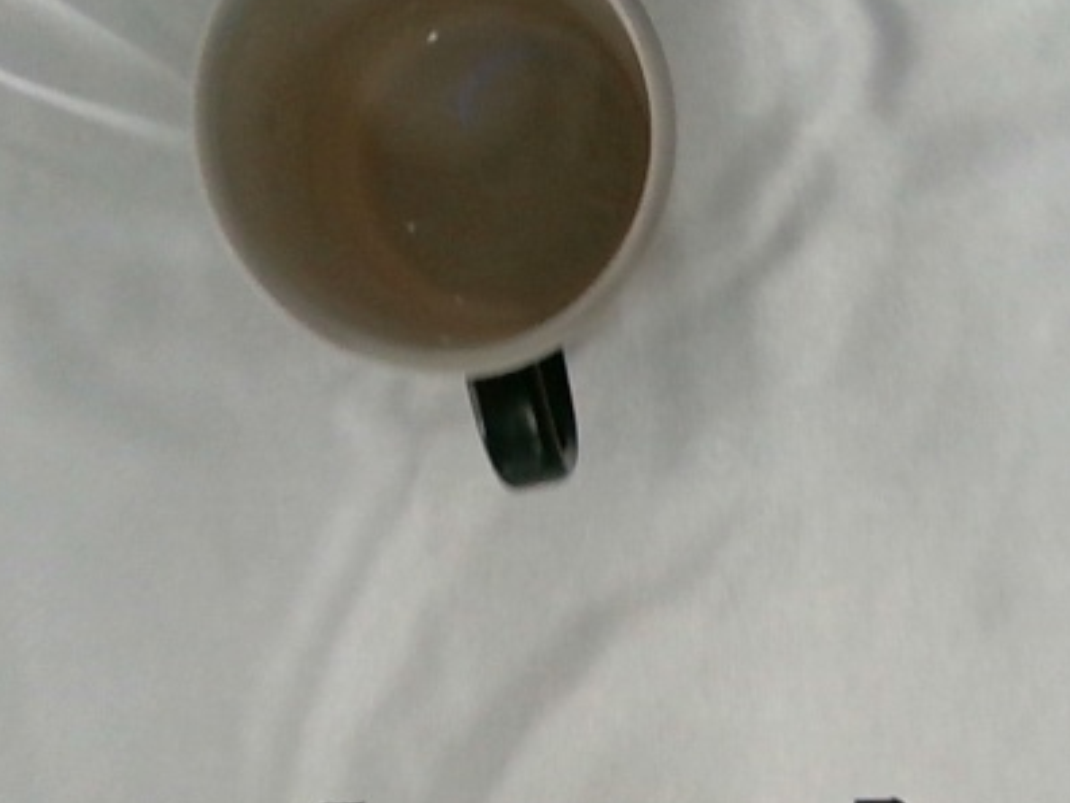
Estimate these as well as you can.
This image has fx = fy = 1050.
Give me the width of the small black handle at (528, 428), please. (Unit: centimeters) 2.4 centimeters
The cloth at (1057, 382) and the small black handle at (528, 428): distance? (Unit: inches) 6.0 inches
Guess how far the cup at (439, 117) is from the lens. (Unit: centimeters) 27.8 centimeters
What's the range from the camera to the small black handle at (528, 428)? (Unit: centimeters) 25.0 centimeters
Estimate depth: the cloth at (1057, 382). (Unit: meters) 0.297 meters
